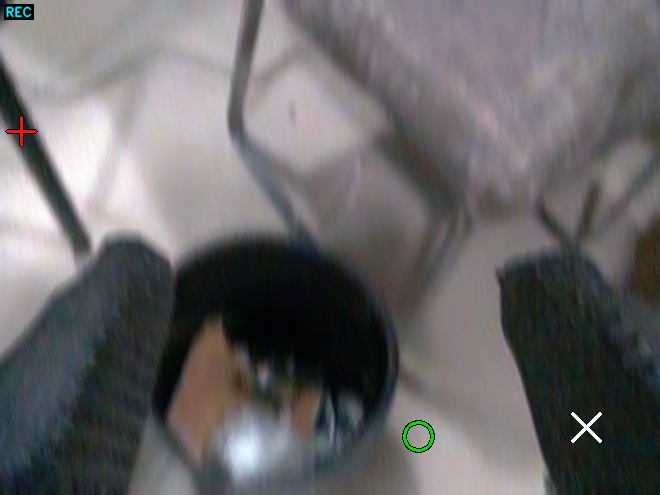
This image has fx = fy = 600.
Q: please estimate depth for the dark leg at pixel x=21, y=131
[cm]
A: The depth is 60.8 cm.
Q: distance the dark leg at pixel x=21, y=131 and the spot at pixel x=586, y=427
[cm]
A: Roughly 65.2 cm in a straight line.
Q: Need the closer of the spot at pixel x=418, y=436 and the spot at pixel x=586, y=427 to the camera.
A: Should be the spot at pixel x=586, y=427.
